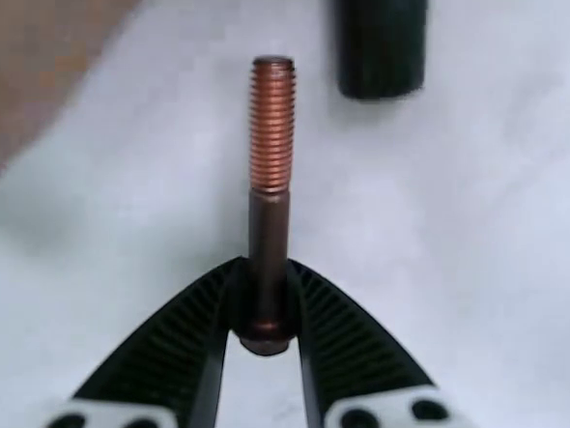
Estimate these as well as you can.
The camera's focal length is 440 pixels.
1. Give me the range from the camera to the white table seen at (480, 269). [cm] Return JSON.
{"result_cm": 14.7}
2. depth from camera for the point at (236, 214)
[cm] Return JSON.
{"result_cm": 12.9}
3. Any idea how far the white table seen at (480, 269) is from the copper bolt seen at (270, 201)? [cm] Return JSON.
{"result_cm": 8.1}
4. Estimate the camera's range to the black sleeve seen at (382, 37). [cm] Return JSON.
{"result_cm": 10.0}
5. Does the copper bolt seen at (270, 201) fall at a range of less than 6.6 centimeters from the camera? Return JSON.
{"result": false}
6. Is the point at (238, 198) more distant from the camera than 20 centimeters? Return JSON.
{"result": false}
